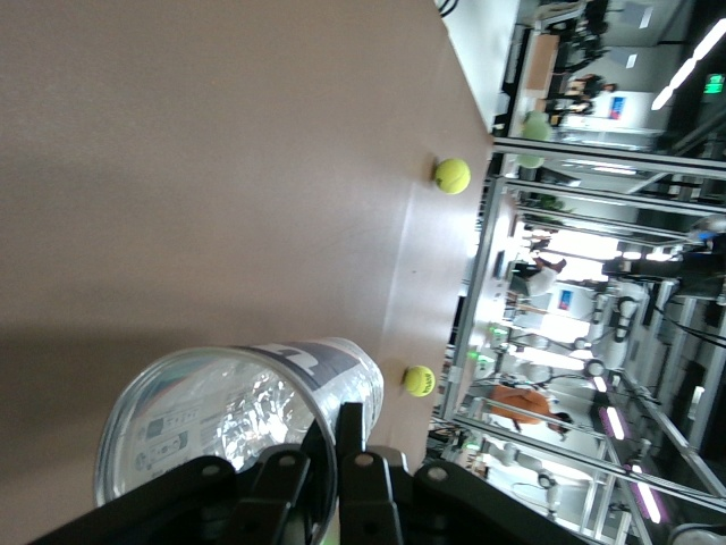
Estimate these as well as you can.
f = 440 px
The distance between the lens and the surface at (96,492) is 147 mm.
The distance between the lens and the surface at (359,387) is 196 mm.
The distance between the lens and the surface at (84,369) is 246 mm.
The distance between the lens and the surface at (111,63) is 221 mm.
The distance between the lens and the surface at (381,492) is 101 mm.
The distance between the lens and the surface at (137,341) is 277 mm.
